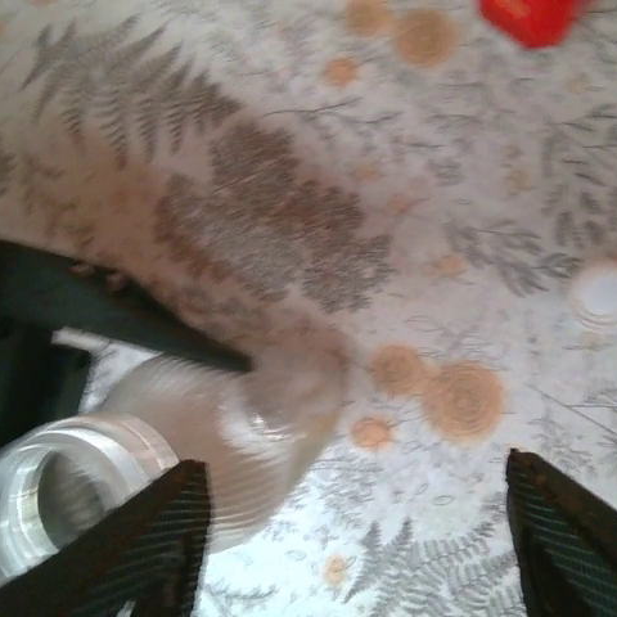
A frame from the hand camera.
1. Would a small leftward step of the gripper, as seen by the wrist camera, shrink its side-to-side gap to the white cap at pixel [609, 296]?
No
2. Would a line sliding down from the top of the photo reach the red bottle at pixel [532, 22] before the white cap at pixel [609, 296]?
Yes
